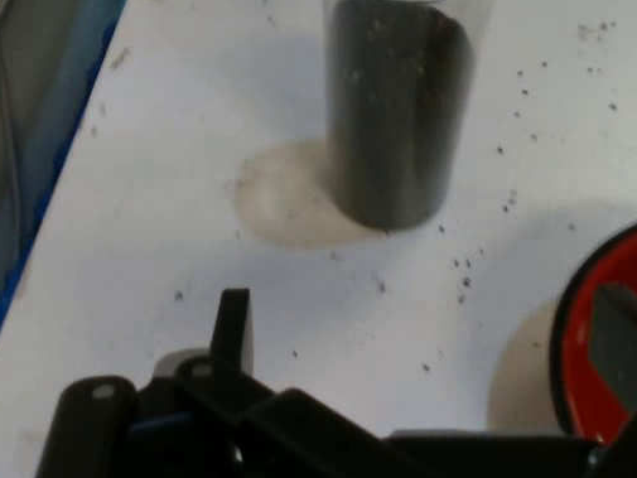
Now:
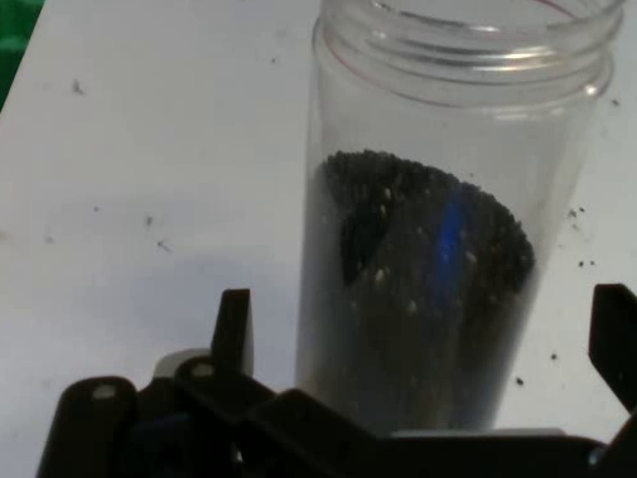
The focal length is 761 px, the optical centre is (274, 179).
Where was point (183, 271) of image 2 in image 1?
[283, 44]
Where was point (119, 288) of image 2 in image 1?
[237, 51]
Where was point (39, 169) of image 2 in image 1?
out of view
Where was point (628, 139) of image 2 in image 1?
out of view
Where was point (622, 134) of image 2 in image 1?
out of view
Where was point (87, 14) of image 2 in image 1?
out of view
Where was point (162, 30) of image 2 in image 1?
out of view
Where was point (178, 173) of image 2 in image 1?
out of view
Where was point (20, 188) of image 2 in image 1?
out of view
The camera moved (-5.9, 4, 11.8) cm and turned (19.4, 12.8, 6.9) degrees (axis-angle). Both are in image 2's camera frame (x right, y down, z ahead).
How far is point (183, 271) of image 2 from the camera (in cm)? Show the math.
Match in image 1: (283, 44)
Lens distortion: small
Corrected for the turn = (283, 44) rotated by (-19.4, -12.8, -6.9) degrees = (109, 315)
Shift in x = 109 - 183 = -74 px
Pixels from centre = 109 - 274 = -165 px
Depth = (focal length * move right - pixels from centre * move ahead) / shift = (761 * (-5.9) - (-165) * 11.8) / (-74) = (-4489.9 - (-1947)) / (-74) = -2542.9 / (-74) = 34.4 cm
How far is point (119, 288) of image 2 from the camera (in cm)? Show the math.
Match in image 1: (237, 51)
Lens distortion: small
Corrected for the turn = (237, 51) rotated by (-19.4, -12.8, -6.9) degrees = (60, 328)
Shift in x = 60 - 119 = -59 px
Pixels from centre = 60 - 274 = -214 px
Depth = (focal length * move right - pixels from centre * move ahead) / shift = (761 * (-5.9) - (-214) * 11.8) / (-59) = (-4489.9 - (-2525.2)) / (-59) = -1964.7 / (-59) = 33.3 cm
